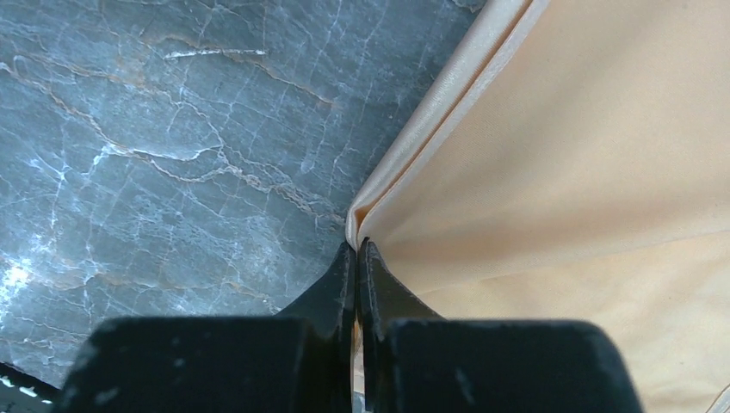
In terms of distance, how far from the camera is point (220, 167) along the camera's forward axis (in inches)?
5.39

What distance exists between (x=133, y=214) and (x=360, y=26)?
0.354 feet

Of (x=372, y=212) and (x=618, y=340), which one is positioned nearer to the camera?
(x=372, y=212)

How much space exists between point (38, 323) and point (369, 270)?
14.5 cm

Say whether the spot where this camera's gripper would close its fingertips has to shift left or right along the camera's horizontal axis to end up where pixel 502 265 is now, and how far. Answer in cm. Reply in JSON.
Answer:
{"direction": "right", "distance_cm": 6.2}

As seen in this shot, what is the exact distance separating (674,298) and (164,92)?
239 millimetres

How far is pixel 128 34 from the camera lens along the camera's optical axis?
0.390 ft

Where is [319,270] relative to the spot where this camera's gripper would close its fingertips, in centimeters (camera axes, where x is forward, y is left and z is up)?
(0.6, 1.7, -0.9)

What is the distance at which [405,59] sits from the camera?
0.130 metres

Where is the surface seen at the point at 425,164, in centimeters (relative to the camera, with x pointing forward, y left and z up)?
(14.2, -2.4, 1.6)

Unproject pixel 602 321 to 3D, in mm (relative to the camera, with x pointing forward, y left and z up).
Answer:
(179, -116, -55)

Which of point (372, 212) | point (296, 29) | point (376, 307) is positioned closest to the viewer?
point (376, 307)

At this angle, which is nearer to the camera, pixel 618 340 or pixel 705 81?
pixel 705 81

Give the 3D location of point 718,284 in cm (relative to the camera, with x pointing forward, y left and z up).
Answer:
(17.7, -17.0, -3.7)

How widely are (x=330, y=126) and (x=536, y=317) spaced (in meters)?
0.131

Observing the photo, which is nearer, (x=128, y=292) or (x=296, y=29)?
(x=296, y=29)

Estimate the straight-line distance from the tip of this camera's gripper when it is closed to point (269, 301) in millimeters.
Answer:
46

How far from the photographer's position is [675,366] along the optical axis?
19.6 centimetres

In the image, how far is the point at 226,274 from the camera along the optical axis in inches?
6.00

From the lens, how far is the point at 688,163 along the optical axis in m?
0.150

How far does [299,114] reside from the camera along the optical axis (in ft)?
0.437

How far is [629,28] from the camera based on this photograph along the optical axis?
0.130 meters

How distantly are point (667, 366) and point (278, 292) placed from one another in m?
0.207

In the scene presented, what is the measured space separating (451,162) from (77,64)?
0.132 meters

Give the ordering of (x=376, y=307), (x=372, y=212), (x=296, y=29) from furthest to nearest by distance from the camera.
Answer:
(x=372, y=212), (x=296, y=29), (x=376, y=307)

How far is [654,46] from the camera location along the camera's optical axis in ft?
0.436

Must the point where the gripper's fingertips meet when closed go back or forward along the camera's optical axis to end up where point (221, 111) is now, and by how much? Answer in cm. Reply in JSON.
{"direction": "back", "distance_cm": 1.9}
